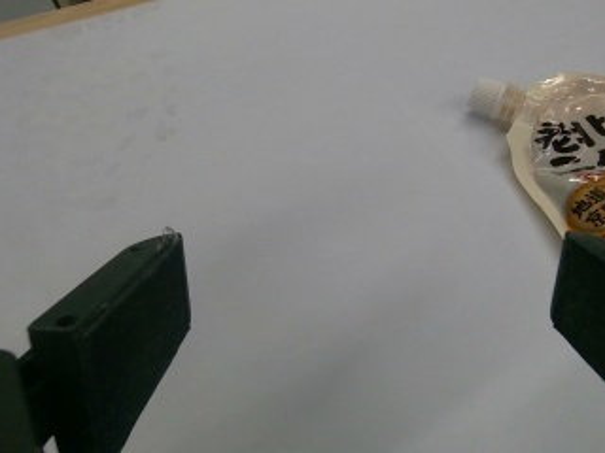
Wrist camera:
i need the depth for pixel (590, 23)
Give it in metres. 0.283
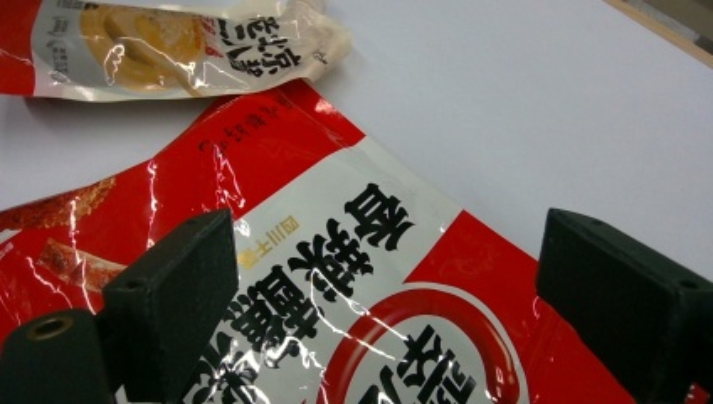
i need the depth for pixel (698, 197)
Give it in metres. 0.205
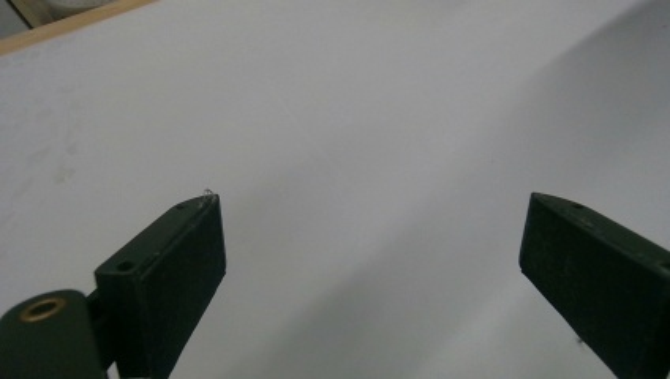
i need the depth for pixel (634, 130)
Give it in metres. 0.194
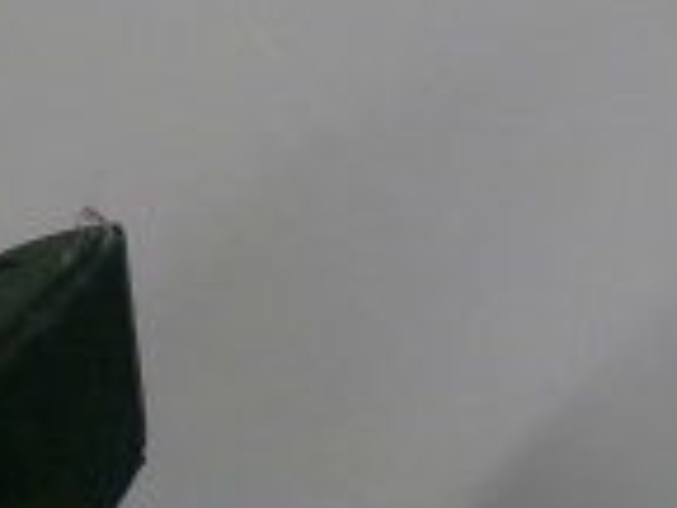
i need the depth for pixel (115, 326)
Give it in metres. 0.093
